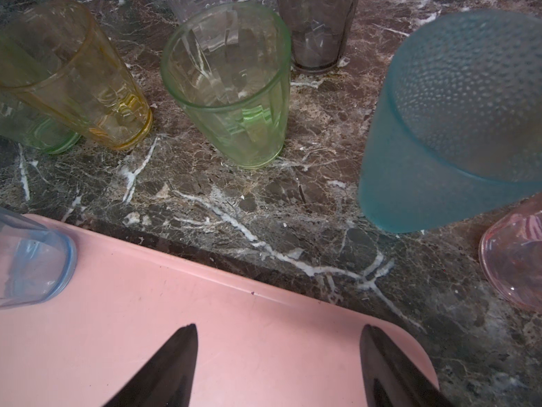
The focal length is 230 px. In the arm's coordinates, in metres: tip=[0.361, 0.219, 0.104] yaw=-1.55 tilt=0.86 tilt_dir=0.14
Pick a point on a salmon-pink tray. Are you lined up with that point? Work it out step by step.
Salmon-pink tray: at (56, 352)
Where the gripper would land if it went straight down: (290, 324)
Offset right in the picture ~ -0.190 m
Offset up in the picture ~ -0.019 m
Picture right, in the arm's axes = (cos(yaw), sin(yaw)) = (cos(-1.55), sin(-1.55)) = (0.021, -1.000)
Picture up, in the arm's axes = (-sin(yaw), cos(yaw)) = (1.000, 0.021)
Move = offset right * picture right + offset up * picture up = -0.190 * (0.021, -1.000) + (-0.019) * (1.000, 0.021) = (-0.023, 0.190) m
Target = tip + move = (0.361, 0.219) + (-0.023, 0.190) = (0.338, 0.409) m
Distance to move = sqrt((-0.023)**2 + 0.190**2) = 0.191 m
Lined up (within 0.02 m)? 0.191 >= 0.02, so no
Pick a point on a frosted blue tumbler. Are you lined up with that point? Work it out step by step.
Frosted blue tumbler: at (493, 120)
Where the gripper would land if it went straight down: (290, 324)
Offset right in the picture ~ 0.121 m
Offset up in the picture ~ 0.100 m
Picture right, in the arm's axes = (cos(yaw), sin(yaw)) = (cos(-1.55), sin(-1.55)) = (0.021, -1.000)
Picture up, in the arm's axes = (-sin(yaw), cos(yaw)) = (1.000, 0.021)
Move = offset right * picture right + offset up * picture up = 0.121 * (0.021, -1.000) + 0.100 * (1.000, 0.021) = (0.103, -0.119) m
Target = tip + move = (0.361, 0.219) + (0.103, -0.119) = (0.464, 0.100) m
Distance to move = sqrt(0.103**2 + (-0.119)**2) = 0.157 m
Lined up (within 0.02 m)? 0.157 >= 0.02, so no
